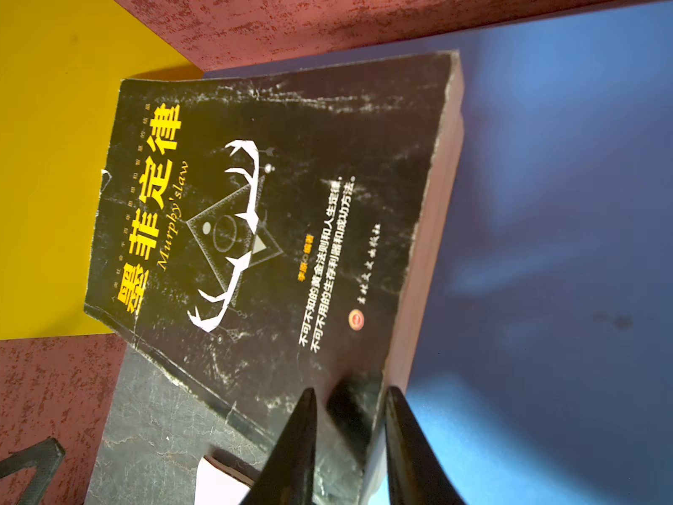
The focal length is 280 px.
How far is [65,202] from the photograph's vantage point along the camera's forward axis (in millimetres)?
177

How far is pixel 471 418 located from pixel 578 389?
0.118ft

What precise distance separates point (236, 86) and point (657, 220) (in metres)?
0.172

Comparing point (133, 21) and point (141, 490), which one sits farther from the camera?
point (141, 490)

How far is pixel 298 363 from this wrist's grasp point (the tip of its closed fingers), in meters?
0.021

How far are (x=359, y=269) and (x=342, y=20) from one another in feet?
1.132

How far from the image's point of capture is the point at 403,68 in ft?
0.310

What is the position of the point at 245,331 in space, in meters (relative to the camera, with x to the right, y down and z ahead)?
(-0.038, 0.031, 0.121)

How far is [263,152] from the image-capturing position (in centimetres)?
12.4

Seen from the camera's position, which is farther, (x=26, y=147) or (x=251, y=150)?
(x=26, y=147)

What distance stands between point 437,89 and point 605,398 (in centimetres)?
10.6

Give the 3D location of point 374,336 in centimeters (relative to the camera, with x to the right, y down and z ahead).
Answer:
(1.2, 2.5, 9.1)

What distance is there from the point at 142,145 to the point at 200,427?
33.9 cm

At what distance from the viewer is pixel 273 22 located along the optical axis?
0.354 meters

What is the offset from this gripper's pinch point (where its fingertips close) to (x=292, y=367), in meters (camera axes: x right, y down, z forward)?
(-0.018, -0.009, 0.011)

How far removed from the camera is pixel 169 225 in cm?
15.4

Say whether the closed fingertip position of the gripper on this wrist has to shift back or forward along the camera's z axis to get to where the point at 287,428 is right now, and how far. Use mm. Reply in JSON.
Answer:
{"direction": "back", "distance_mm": 19}

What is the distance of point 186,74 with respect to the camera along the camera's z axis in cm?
21.8

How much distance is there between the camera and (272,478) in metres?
0.062

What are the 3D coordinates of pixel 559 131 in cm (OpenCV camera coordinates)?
(8.5, -4.3, 10.3)

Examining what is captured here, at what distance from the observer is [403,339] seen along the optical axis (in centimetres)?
9.7

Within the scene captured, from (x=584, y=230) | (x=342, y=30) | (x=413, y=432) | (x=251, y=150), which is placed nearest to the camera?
(x=413, y=432)

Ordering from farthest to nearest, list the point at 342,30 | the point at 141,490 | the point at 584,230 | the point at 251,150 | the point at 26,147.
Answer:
the point at 141,490 > the point at 342,30 > the point at 26,147 > the point at 251,150 > the point at 584,230

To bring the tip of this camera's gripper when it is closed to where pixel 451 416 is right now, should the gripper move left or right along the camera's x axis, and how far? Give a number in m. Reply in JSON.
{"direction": "right", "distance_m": 0.042}

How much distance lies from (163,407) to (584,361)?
48.4cm

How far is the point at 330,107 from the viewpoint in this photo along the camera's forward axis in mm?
108

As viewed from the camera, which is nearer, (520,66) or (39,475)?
(520,66)
